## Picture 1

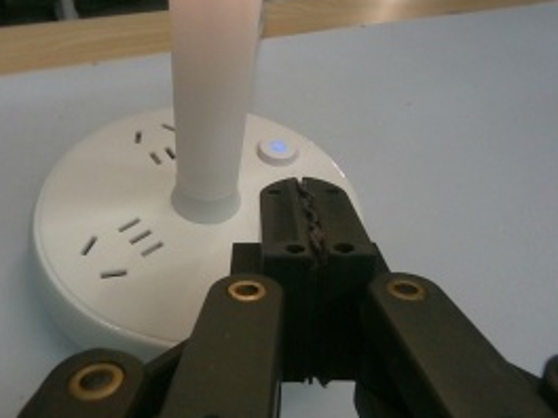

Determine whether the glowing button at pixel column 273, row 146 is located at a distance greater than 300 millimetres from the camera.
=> No.
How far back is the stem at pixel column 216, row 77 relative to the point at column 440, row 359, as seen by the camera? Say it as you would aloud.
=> Fifty-nine millimetres.
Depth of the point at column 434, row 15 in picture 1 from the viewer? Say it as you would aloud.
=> Four hundred seventeen millimetres.
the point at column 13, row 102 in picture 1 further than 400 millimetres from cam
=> No.
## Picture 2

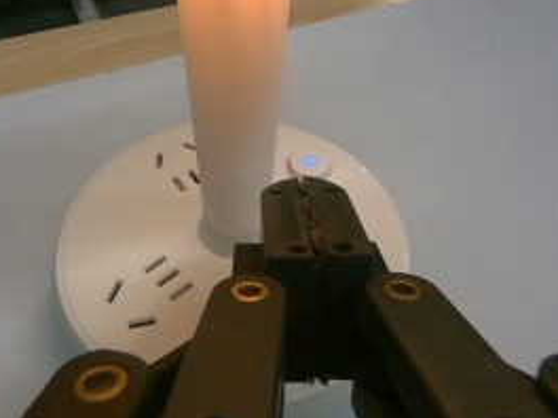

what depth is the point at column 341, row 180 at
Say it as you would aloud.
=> One hundred seventy-one millimetres.
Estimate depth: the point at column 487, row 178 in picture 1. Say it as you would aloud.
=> Two hundred forty-six millimetres.
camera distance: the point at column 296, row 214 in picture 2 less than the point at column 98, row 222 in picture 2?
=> Yes.
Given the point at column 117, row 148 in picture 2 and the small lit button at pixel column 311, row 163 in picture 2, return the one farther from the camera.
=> The point at column 117, row 148 in picture 2.
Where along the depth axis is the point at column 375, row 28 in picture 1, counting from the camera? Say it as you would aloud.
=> Three hundred forty-eight millimetres.
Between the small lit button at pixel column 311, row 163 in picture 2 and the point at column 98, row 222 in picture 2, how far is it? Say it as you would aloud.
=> Seventy-nine millimetres.
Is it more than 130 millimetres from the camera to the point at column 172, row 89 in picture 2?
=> Yes.
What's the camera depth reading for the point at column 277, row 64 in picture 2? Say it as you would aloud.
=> Ninety-nine millimetres.
